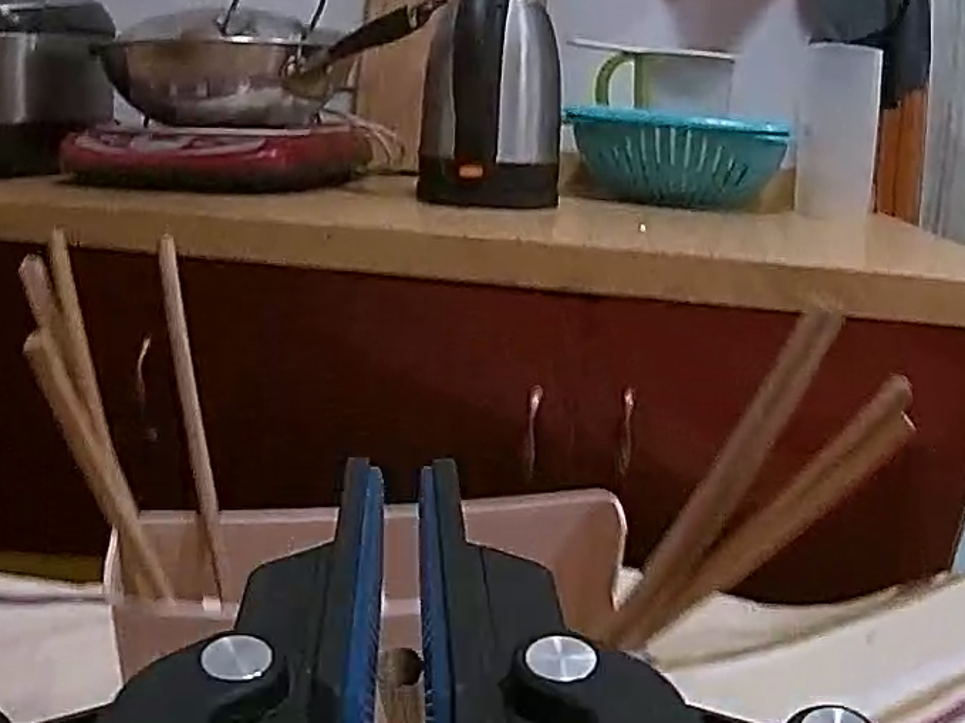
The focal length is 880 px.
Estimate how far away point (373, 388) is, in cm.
74.9
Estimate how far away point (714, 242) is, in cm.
72.8
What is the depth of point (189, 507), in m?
0.826
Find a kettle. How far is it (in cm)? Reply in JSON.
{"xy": [491, 70], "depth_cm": 83.4}
